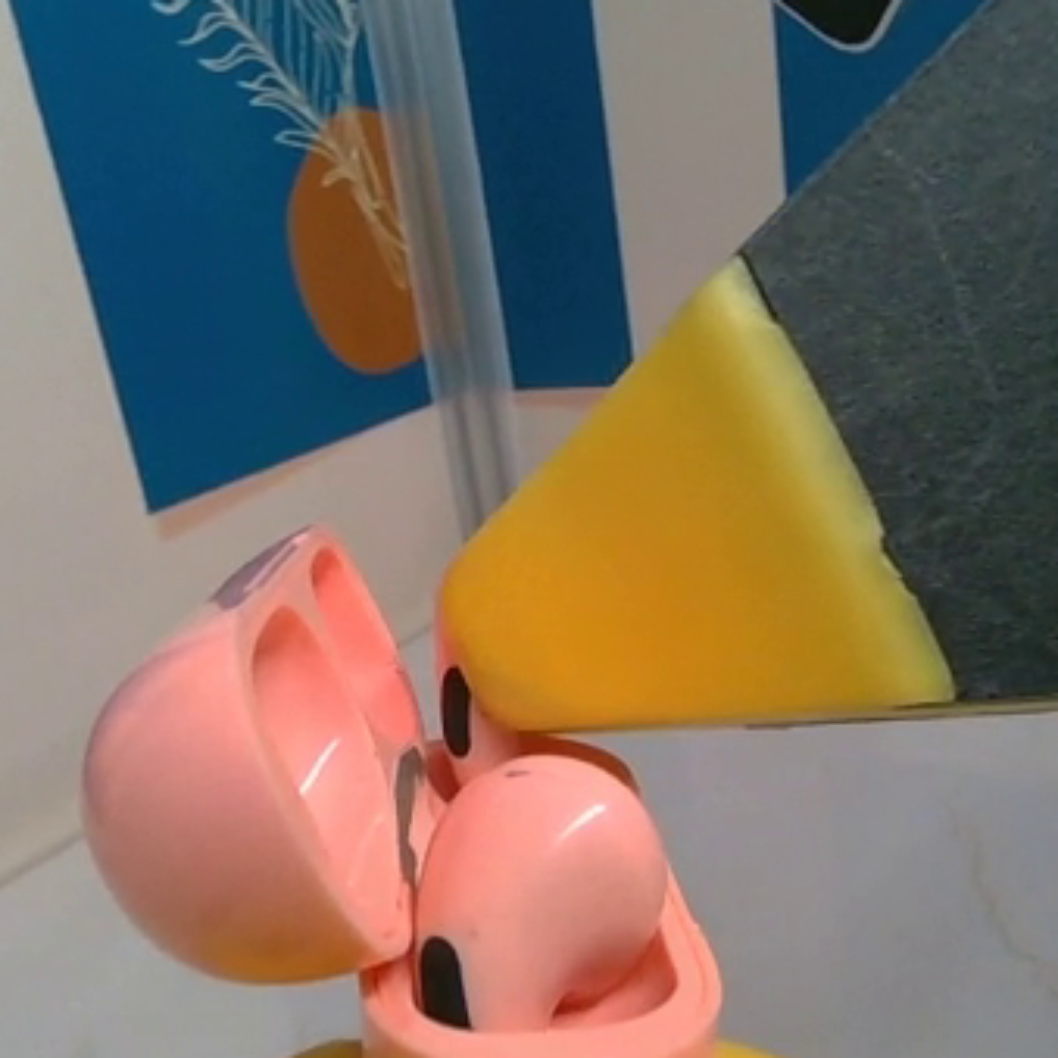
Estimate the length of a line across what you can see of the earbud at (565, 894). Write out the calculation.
Physical size: about 1.4 cm
Edges: (419, 894), (666, 894)
Size in pixels = 666 - 419 = 247 px
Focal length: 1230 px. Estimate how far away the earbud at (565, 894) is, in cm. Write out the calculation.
Depth = focal length * physical size / size in pixels = 1230 * 1.4 / 247 = 7.0 cm
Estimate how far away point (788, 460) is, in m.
0.085
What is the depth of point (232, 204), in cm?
68.3
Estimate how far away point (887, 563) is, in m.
0.084
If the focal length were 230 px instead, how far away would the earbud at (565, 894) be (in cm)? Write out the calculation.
Depth = focal length * physical size / size in pixels = 230 * 1.4 / 247 = 1.3 cm
